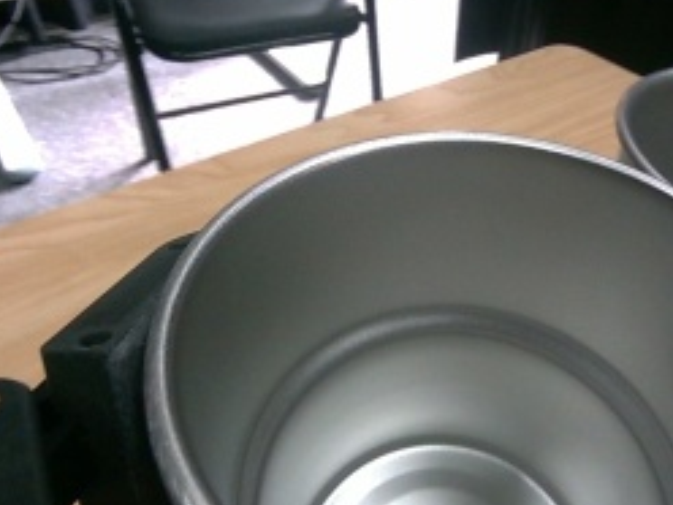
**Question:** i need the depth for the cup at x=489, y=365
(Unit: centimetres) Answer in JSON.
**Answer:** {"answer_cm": 9.4}

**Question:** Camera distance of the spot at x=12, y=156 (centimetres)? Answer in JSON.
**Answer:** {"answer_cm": 140.6}

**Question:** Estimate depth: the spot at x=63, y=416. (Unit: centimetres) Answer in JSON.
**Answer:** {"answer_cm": 7.2}

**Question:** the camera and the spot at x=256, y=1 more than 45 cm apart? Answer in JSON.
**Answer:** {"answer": true}

